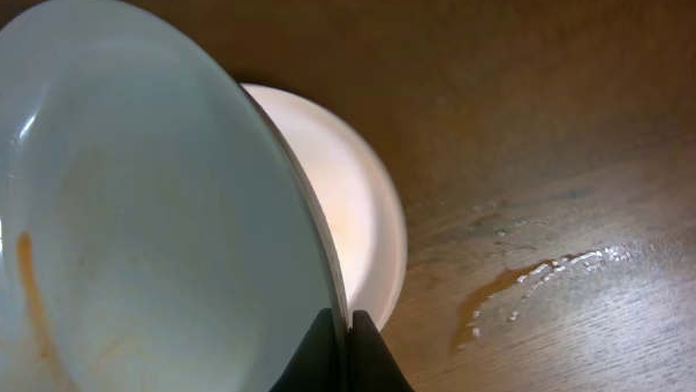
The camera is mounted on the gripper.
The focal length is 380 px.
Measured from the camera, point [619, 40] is 22 centimetres away.
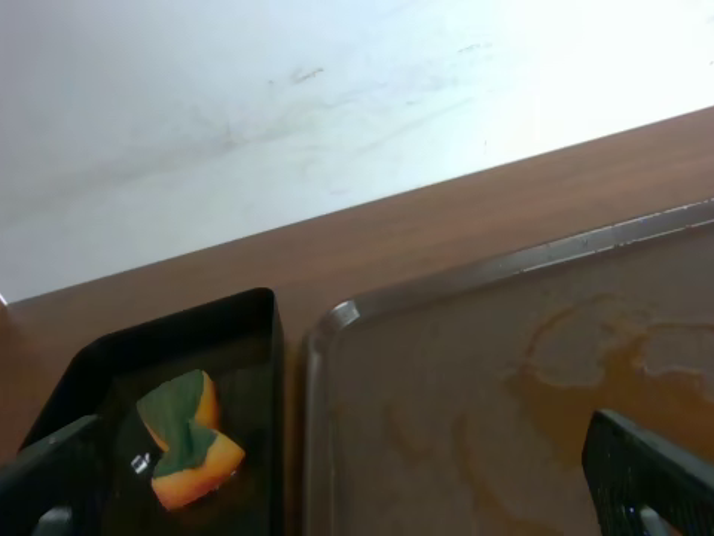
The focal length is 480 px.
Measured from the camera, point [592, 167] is 52 centimetres away.
